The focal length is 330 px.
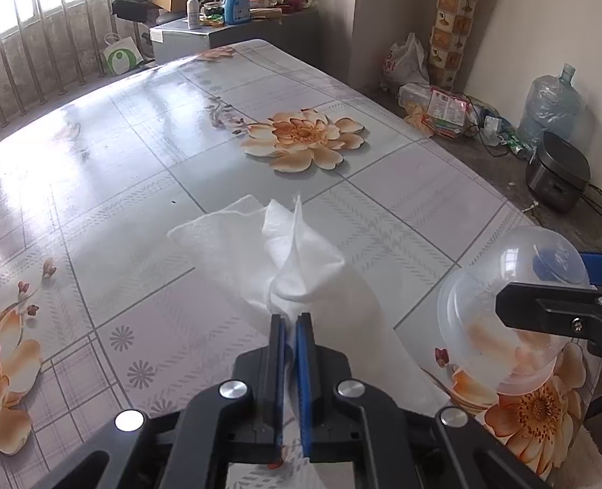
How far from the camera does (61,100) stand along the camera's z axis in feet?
4.755

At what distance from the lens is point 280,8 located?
0.902m

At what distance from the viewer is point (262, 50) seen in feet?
1.387

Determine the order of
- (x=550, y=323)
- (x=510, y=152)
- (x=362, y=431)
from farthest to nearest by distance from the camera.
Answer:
(x=510, y=152)
(x=550, y=323)
(x=362, y=431)

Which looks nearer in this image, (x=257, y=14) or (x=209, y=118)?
(x=209, y=118)

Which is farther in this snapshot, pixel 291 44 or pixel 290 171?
pixel 291 44

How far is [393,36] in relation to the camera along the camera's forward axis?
1277mm

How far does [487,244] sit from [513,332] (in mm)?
70

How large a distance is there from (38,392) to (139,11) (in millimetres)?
1778

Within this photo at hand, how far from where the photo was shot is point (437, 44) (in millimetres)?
1249

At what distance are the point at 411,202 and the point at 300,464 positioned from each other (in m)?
0.185

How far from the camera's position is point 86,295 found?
0.166 metres

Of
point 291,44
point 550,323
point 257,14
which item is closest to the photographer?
point 550,323

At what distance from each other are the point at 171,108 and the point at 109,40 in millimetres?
2029

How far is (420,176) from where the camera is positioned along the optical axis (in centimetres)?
25.0

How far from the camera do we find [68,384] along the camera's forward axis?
13.0 centimetres

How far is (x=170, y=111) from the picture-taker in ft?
0.996

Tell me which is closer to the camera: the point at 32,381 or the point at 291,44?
the point at 32,381

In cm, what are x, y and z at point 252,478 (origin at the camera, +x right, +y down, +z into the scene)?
(-1.9, 10.0, 11.4)

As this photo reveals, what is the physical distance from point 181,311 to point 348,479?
11.9cm

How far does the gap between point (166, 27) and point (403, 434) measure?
49.79 inches

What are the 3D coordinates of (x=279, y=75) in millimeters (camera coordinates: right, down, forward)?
(-25, -208, 368)

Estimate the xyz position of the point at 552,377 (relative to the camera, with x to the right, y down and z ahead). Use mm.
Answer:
(149, 77, 139)
